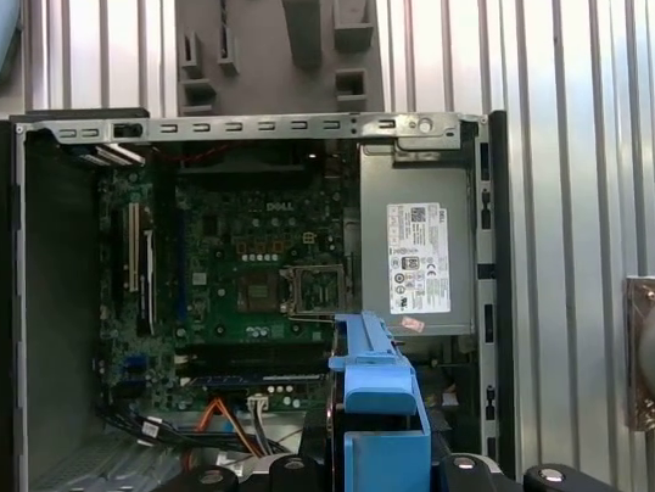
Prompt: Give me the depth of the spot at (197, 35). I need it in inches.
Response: Close to 19.7 inches.

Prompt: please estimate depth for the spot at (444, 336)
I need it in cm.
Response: Its depth is about 48.8 centimetres.

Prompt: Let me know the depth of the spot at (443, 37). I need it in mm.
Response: 508 millimetres.

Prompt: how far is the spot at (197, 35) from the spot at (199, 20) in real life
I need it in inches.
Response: Roughly 0.7 inches in a straight line.

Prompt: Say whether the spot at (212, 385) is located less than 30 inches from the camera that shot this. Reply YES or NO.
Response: YES

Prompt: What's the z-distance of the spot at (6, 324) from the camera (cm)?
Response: It's 32.5 centimetres away.

